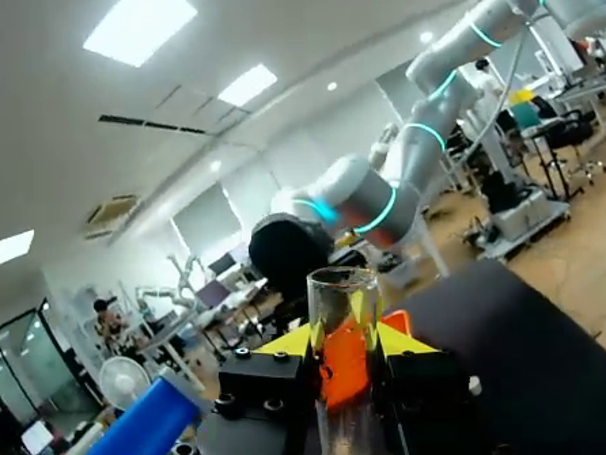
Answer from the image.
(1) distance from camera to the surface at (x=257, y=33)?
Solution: 83.1 in
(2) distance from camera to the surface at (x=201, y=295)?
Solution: 90.2 in
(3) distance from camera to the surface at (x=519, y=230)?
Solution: 67.0 in
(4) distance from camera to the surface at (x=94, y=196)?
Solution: 113.5 in
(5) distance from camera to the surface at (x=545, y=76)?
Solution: 130.1 in
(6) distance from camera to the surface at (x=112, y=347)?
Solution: 120.4 in
